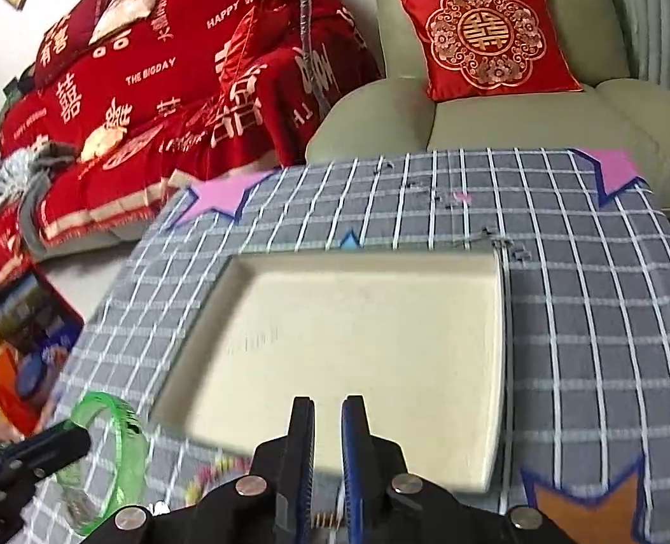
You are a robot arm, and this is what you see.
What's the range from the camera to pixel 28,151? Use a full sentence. The estimated depth of pixel 28,151 from the camera is 1.846 meters.
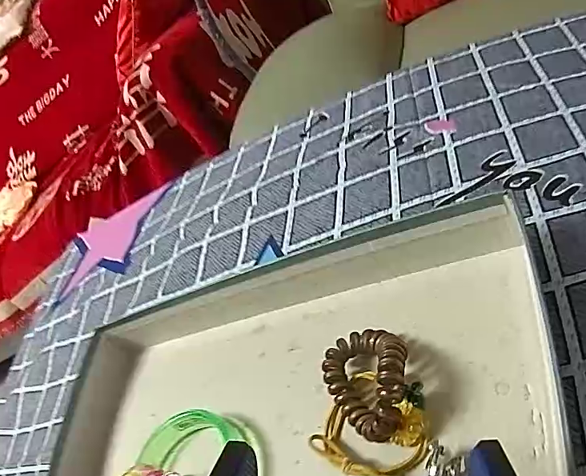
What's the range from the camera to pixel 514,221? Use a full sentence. The estimated depth of pixel 514,221 from the camera is 0.200 meters.
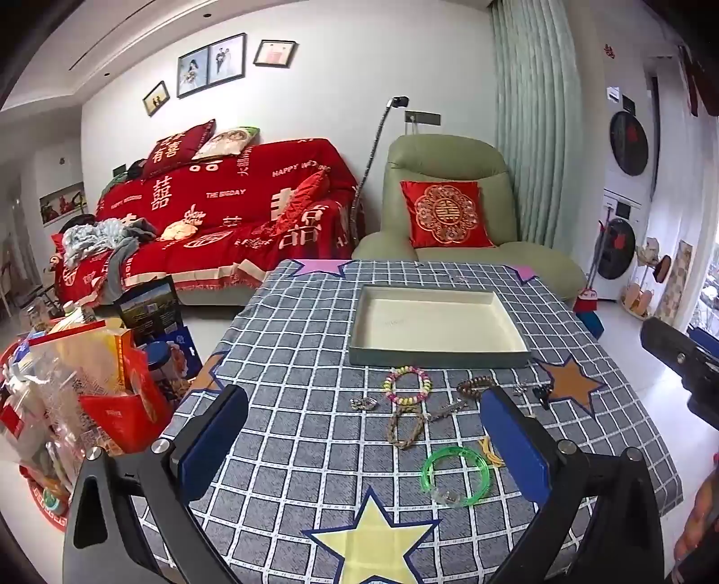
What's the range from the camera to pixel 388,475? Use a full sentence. The estimated depth of pixel 388,475 from the camera is 0.262 meters.
